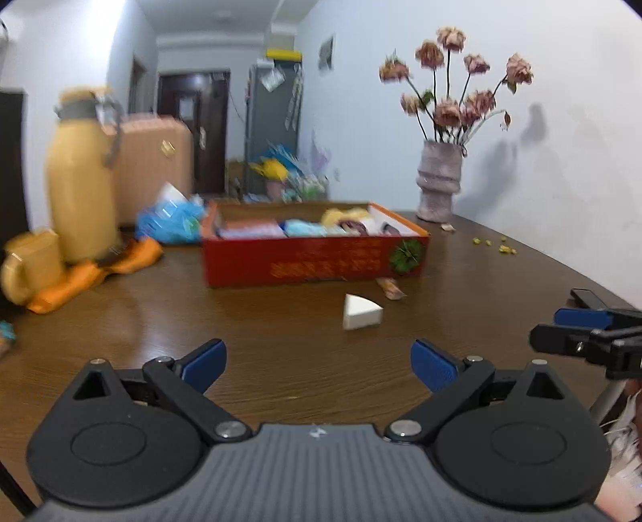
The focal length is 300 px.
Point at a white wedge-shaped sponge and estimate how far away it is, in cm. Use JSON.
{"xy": [362, 312], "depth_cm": 31.6}
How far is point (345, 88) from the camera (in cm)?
181.9
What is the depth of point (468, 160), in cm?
91.6
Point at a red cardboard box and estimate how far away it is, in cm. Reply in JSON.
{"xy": [281, 259], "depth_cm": 37.9}
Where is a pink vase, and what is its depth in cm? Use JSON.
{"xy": [440, 167], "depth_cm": 75.2}
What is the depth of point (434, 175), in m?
0.769
